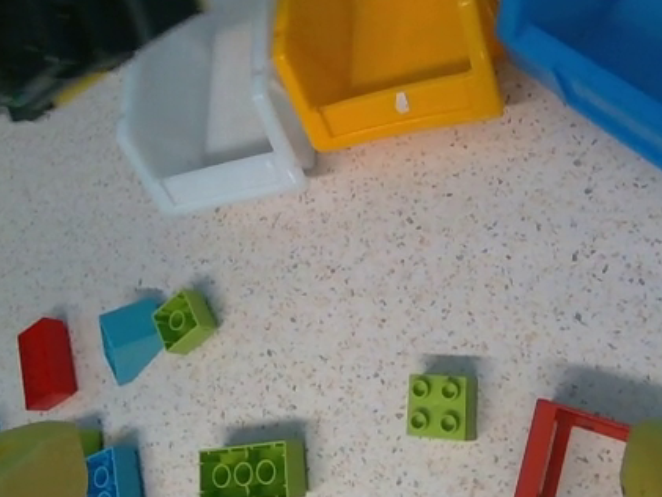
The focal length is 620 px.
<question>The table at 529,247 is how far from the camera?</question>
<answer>Approximately 0.333 m</answer>
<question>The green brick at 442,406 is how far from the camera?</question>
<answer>Approximately 0.316 m</answer>
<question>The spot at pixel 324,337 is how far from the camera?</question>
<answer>Approximately 0.382 m</answer>
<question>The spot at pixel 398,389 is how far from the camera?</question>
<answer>Approximately 0.350 m</answer>
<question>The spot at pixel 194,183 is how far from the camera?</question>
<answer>Approximately 0.422 m</answer>
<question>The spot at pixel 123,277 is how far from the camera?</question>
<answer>Approximately 0.485 m</answer>
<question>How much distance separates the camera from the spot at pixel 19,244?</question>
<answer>Approximately 0.563 m</answer>
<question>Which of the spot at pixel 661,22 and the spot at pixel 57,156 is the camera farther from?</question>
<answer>The spot at pixel 57,156</answer>
